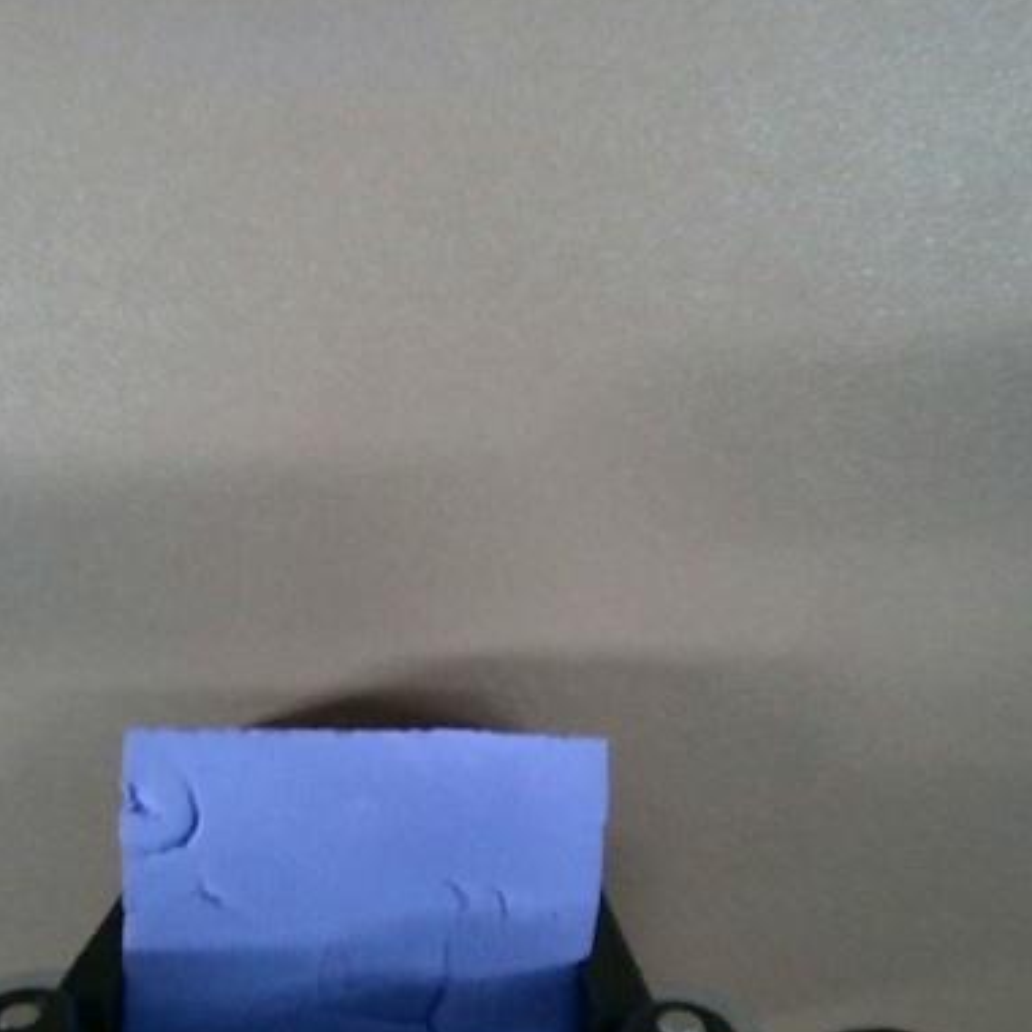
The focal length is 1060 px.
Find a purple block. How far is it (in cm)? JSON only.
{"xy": [362, 908], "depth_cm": 12.5}
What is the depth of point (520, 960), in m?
0.127
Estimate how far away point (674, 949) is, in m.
0.183
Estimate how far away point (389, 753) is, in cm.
12.7
